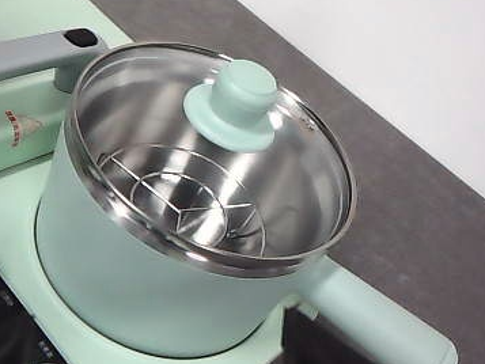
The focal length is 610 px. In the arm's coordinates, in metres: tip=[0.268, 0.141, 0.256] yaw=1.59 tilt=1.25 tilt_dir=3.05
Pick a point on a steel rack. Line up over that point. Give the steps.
Steel rack: at (192, 200)
Going straight down, the gripper lands: below the picture
Gap right in the picture: about 0.066 m
Gap up in the picture: about 0.204 m
Picture right, in the arm's axes = (cos(yaw), sin(yaw)) = (cos(1.59), sin(1.59)) = (-0.019, 1.000)
Picture up, in the arm's axes = (-sin(yaw), cos(yaw)) = (-1.000, -0.019)
Move = gap right * picture right + gap up * picture up = 0.066 * (-0.019, 1.000) + 0.204 * (-1.000, -0.019) = (-0.205, 0.062) m
Target = tip + move = (0.268, 0.141) + (-0.205, 0.062) = (0.063, 0.203) m
Length of the move = sqrt((-0.205)^2 + 0.062^2) = 0.214 m
Already lined up (within 0.02 m)? 0.214 >= 0.02, so no
